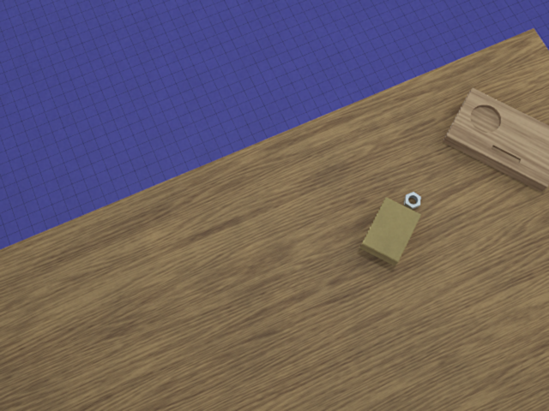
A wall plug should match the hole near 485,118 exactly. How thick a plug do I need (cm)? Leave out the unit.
3.5
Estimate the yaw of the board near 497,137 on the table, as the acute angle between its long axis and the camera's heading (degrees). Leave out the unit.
62
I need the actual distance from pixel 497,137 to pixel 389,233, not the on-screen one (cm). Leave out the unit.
17.0
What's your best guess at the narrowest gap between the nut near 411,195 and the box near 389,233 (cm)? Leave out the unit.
0.7
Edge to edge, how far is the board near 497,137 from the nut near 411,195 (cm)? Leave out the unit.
7.5
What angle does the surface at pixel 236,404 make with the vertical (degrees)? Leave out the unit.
90
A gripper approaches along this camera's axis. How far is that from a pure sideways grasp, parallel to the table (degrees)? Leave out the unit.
73
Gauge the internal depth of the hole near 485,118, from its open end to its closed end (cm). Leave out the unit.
0.6
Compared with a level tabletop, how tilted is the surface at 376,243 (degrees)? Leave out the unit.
1
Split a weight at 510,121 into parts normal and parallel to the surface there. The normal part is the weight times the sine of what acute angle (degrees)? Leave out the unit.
90
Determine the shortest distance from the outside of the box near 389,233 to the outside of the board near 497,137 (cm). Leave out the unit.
9.9
